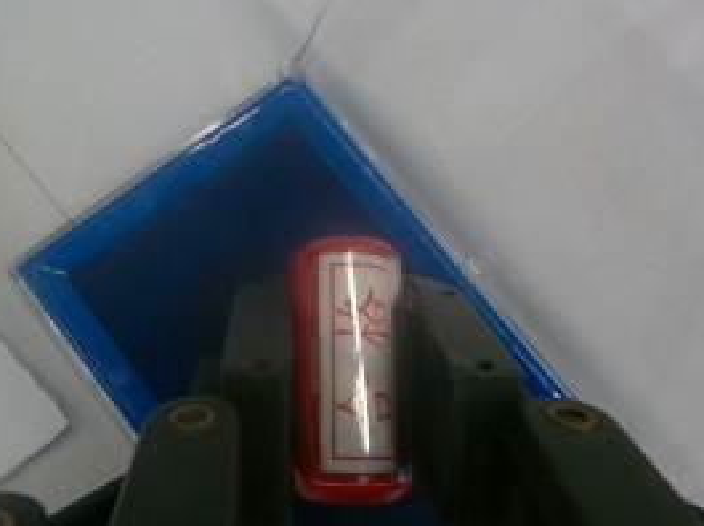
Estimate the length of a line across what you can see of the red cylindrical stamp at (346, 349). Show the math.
Physical size ~ 4.2 cm
Endpoints: (342, 237), (353, 500)
Size in pixels = sqrt((353 - 342)**2 + (500 - 237)**2) = 263 px
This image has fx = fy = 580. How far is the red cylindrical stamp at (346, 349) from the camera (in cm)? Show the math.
Depth = focal length * physical size / size in pixels = 580 * 4.2 / 263 = 9.3 cm
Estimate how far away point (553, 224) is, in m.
0.16
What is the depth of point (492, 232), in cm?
15.6
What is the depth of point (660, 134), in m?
0.16
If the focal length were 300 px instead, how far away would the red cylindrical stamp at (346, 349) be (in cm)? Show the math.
Depth = focal length * physical size / size in pixels = 300 * 4.2 / 263 = 4.8 cm
